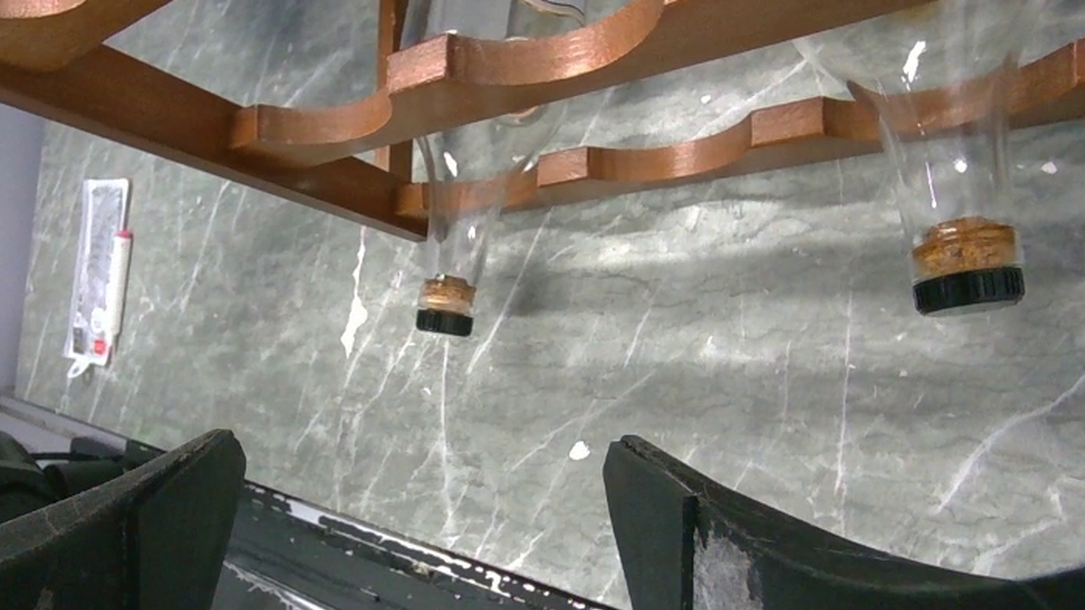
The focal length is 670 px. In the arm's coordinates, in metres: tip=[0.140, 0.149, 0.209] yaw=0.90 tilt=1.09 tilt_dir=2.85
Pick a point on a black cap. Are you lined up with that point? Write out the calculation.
Black cap: pixel (963, 293)
Where the gripper would land if lowered vertically: (691, 443)
Error right in the image ≈ 0.103 m
Error up in the image ≈ 0.047 m
Image right, in the arm's axes = (cos(yaw), sin(yaw)) = (cos(0.90), sin(0.90)) = (0.622, 0.783)
Image up, in the arm's axes = (-sin(yaw), cos(yaw)) = (-0.783, 0.622)
Move = error right * image right + error up * image up = 0.103 * (0.622, 0.783) + 0.047 * (-0.783, 0.622) = (0.027, 0.110) m
Goal = tip + move = (0.140, 0.149) + (0.027, 0.110) = (0.167, 0.259) m
Distance to move = sqrt(0.027^2 + 0.110^2) = 0.113 m
Lined up (within 0.02 m)? 0.113 >= 0.02, so no
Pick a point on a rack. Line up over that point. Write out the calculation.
Rack: pixel (14, 50)
Where the gripper would land if lowered vertically: (691, 443)
Error right in the image ≈ -0.129 m
Error up in the image ≈ 0.120 m
Image right, in the arm's axes = (cos(yaw), sin(yaw)) = (cos(0.90), sin(0.90)) = (0.622, 0.783)
Image up, in the arm's axes = (-sin(yaw), cos(yaw)) = (-0.783, 0.622)
Move = error right * image right + error up * image up = -0.129 * (0.622, 0.783) + 0.120 * (-0.783, 0.622) = (-0.174, -0.026) m
Goal = tip + move = (0.140, 0.149) + (-0.174, -0.026) = (-0.034, 0.123) m
Distance to move = sqrt((-0.174)^2 + (-0.026)^2) = 0.176 m
Lined up before moving (within 0.02 m)? 0.176 >= 0.02, so no
